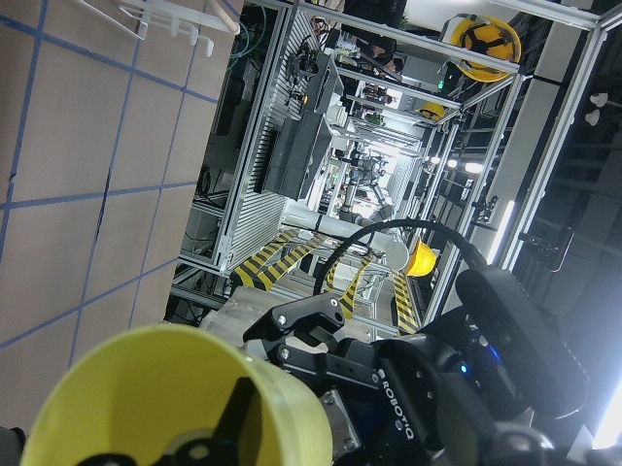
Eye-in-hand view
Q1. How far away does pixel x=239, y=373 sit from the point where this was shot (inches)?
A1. 6 inches from the camera.

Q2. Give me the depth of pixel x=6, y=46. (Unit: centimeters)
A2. The camera is 55 centimeters from pixel x=6, y=46.

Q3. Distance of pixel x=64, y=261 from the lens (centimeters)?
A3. I'd estimate 81 centimeters.

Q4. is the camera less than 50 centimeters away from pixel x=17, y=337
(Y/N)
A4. N.

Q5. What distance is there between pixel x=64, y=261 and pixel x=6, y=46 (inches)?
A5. The distance is about 15 inches.

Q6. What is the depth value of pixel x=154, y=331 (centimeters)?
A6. 13 centimeters, roughly.

